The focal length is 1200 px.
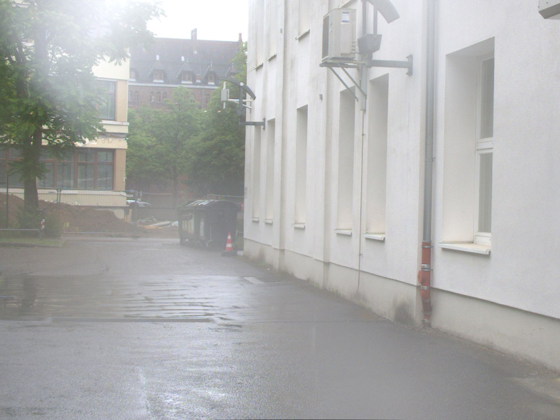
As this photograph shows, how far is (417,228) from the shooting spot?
50.5 ft

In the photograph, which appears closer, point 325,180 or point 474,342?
point 474,342

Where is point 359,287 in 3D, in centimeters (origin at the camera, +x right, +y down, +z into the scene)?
(123, 120, 1856)

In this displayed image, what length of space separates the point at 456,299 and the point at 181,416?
6.24m

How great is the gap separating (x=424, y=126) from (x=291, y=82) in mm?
9813

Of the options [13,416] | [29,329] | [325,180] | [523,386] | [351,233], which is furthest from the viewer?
[325,180]

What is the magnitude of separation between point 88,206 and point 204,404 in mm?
53183

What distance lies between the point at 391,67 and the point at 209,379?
6101mm

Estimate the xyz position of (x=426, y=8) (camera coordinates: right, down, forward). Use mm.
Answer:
(1850, -2533, 15113)

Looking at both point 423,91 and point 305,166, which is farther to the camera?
point 305,166

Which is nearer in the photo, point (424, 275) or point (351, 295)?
point (424, 275)

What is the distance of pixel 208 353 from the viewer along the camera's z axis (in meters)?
12.4

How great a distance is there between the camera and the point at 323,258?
69.1 ft

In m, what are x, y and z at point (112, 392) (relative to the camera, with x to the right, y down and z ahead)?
(-1.35, 1.47, 9.71)

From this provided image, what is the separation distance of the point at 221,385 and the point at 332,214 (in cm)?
999

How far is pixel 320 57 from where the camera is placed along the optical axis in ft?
72.8

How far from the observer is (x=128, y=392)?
973 cm

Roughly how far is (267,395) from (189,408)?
90 cm

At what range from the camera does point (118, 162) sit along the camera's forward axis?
73.0 m

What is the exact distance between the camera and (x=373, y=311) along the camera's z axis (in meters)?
17.3

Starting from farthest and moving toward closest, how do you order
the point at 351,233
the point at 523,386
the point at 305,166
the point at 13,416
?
1. the point at 305,166
2. the point at 351,233
3. the point at 523,386
4. the point at 13,416

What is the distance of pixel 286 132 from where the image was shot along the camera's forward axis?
27257 mm

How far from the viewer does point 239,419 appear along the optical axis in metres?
8.74
